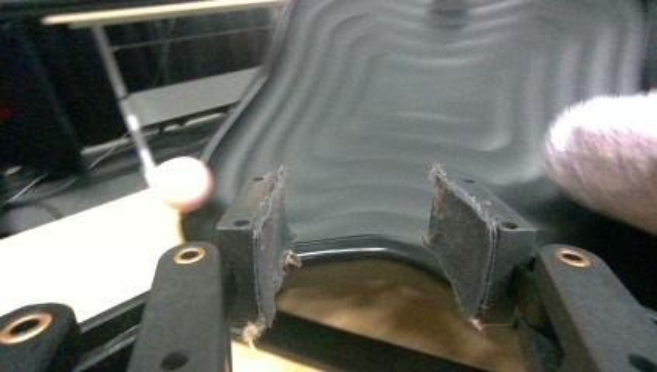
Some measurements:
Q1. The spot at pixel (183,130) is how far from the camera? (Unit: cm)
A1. 199.4 cm or so.

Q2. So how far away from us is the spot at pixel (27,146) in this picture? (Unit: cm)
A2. Close to 138.4 cm.

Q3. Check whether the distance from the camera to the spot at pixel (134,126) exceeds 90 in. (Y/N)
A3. N

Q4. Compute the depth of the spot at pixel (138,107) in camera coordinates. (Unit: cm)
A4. Close to 146.9 cm.

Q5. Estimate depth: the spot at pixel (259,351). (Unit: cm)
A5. The camera is 23.9 cm from the spot at pixel (259,351).

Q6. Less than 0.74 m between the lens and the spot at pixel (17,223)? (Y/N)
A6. N

